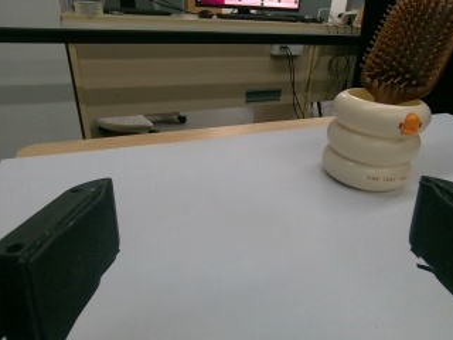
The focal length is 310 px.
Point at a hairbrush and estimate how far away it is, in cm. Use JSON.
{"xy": [423, 24], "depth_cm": 32.8}
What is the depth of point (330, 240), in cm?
27.3
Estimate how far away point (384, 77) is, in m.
0.347
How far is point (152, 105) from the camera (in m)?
1.452
